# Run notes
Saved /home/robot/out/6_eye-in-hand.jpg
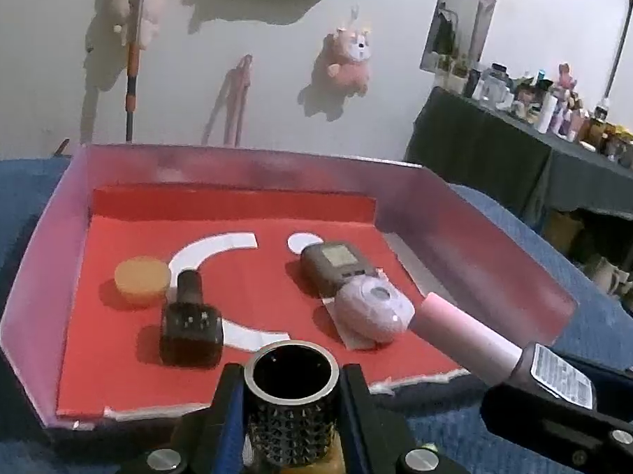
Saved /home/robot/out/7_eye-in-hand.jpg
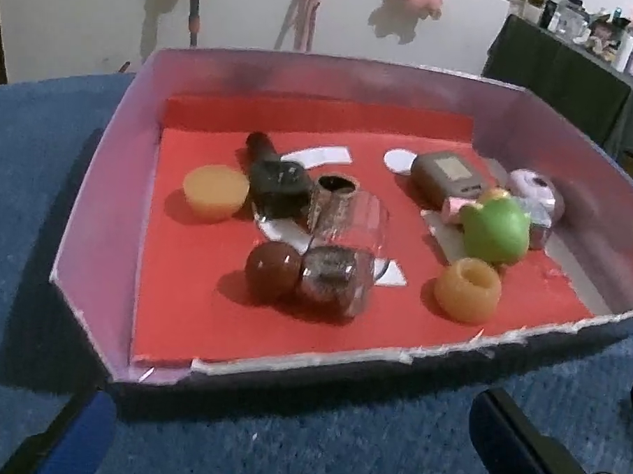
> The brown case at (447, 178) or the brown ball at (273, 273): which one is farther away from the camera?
the brown case
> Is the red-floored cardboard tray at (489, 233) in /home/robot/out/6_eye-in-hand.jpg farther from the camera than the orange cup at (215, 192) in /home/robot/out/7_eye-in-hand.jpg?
yep
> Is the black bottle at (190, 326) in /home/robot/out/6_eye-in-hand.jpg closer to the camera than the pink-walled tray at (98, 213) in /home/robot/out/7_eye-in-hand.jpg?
nope
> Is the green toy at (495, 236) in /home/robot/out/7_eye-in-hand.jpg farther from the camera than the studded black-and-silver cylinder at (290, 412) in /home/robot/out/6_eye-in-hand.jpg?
yep
